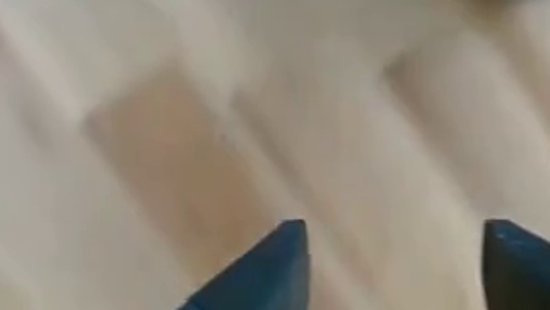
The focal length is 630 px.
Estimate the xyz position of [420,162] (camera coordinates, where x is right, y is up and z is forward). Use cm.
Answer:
(5.3, -0.3, 22.2)

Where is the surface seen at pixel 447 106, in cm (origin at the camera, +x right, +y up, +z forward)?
(6.4, 1.8, 22.4)

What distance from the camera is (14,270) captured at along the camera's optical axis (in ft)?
0.673

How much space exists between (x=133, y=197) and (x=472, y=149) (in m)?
0.120

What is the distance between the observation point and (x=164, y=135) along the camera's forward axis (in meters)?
0.212

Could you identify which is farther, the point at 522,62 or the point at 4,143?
the point at 522,62

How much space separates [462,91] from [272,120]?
0.071 m

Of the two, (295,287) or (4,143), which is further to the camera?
(4,143)

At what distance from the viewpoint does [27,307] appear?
205 millimetres

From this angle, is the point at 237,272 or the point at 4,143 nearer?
the point at 237,272

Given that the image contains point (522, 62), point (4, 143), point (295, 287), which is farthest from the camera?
point (522, 62)

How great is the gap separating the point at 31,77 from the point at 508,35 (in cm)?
16.8

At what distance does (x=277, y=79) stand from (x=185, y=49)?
0.107 feet

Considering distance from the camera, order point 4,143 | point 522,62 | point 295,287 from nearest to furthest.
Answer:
point 295,287
point 4,143
point 522,62

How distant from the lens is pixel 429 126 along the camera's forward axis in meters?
0.223

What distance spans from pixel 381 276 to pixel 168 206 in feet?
0.253

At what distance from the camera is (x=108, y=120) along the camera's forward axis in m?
0.210

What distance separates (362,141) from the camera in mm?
219

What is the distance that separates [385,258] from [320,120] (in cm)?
5.4

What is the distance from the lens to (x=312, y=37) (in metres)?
0.219

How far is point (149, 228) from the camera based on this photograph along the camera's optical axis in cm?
21.0

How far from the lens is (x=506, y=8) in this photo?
0.228m

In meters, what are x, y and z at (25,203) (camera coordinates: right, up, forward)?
(-0.077, -0.015, 0.206)
